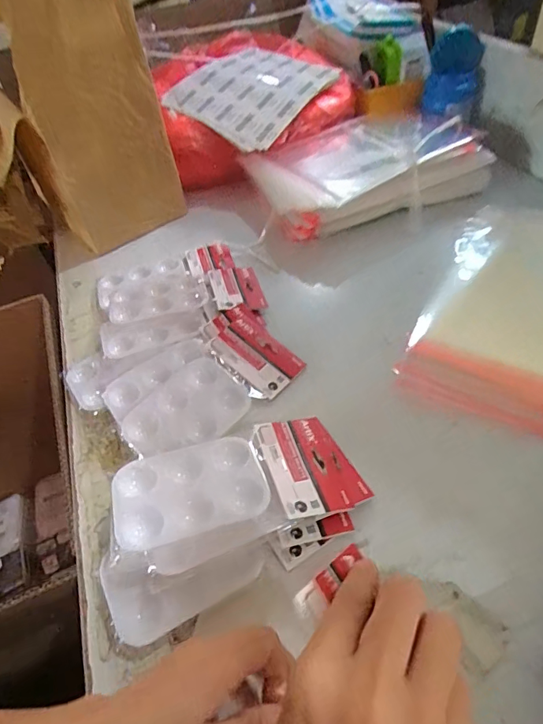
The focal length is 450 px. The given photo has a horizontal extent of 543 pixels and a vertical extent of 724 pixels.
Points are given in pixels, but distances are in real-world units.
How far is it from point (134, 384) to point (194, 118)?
47.2cm

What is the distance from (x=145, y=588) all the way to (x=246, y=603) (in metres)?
0.082

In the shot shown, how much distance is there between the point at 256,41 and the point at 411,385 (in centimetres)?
76.3

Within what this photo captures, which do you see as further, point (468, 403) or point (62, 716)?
point (468, 403)

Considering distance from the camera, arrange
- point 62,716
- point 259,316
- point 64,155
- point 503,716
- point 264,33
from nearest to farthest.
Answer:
1. point 62,716
2. point 503,716
3. point 259,316
4. point 64,155
5. point 264,33

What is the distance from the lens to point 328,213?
2.055 ft

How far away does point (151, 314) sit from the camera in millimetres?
560

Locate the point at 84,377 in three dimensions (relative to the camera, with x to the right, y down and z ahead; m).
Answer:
(-0.218, 0.018, 0.527)

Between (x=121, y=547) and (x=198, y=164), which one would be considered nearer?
(x=121, y=547)

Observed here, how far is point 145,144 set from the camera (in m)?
0.730

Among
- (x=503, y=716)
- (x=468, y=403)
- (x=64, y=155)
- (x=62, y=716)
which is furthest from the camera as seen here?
(x=64, y=155)

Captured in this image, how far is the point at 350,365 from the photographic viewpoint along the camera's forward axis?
0.517 meters

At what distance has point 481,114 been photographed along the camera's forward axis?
2.489ft

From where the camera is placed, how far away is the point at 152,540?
34.3 centimetres

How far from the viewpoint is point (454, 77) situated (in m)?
0.739

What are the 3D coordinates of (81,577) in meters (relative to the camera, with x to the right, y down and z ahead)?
(-0.163, 0.186, 0.388)

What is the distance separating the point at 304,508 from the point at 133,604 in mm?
151

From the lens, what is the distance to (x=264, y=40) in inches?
34.44

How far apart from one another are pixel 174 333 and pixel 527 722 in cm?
46.4

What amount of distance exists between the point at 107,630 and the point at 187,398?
215mm

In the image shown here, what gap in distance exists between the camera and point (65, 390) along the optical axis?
52.5cm

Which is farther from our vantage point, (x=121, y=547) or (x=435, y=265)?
(x=435, y=265)

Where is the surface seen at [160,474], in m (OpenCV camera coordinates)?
(-0.096, 0.097, 0.391)
